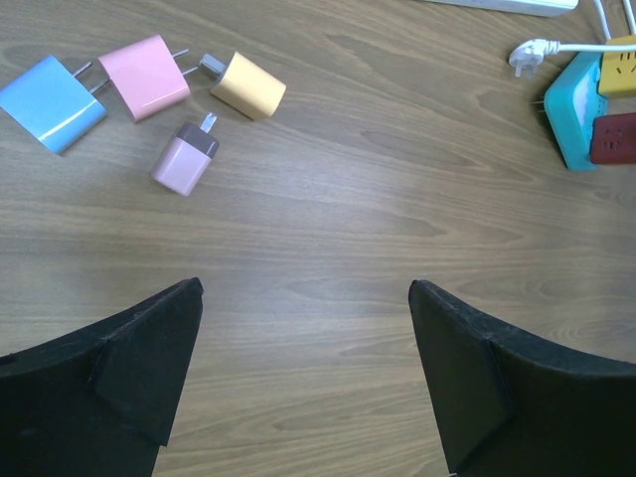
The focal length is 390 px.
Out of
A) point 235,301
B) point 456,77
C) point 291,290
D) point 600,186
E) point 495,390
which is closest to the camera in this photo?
point 495,390

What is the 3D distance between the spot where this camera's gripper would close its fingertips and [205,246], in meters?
0.18

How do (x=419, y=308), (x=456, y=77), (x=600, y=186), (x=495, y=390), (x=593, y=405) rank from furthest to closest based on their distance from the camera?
(x=600, y=186), (x=456, y=77), (x=419, y=308), (x=495, y=390), (x=593, y=405)

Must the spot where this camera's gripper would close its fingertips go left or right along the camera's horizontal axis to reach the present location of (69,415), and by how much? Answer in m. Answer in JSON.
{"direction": "left", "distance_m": 0.041}

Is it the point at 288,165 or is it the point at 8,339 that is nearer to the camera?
the point at 8,339

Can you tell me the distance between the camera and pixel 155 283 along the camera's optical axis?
298mm

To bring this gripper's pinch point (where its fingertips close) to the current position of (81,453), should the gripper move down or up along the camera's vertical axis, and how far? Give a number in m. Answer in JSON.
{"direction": "down", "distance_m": 0.025}

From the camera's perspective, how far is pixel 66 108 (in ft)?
0.76

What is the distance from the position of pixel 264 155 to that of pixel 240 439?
0.837ft

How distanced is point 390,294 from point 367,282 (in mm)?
34

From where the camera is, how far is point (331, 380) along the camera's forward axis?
0.39m

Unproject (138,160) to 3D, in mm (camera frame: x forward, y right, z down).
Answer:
(280, -132, -61)

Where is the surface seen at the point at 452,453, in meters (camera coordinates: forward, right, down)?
(0.106, 0.036, 0.058)

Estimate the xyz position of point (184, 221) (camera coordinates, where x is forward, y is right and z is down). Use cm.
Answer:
(30.1, -10.6, -1.8)

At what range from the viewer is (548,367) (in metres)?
0.06

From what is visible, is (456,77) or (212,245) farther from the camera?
(456,77)

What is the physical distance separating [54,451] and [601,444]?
0.295 ft

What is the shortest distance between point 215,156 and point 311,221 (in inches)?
3.96

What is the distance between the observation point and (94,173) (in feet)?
0.88

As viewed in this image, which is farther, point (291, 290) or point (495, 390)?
point (291, 290)

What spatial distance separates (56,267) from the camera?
266 mm

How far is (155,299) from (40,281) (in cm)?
20.2

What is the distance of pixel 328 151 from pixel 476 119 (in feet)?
0.62

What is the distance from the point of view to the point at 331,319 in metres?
0.38

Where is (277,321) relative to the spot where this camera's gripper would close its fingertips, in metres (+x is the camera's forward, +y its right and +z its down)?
(0.202, -0.033, 0.054)

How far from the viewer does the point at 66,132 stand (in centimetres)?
23.5

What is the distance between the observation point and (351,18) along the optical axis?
1.113ft
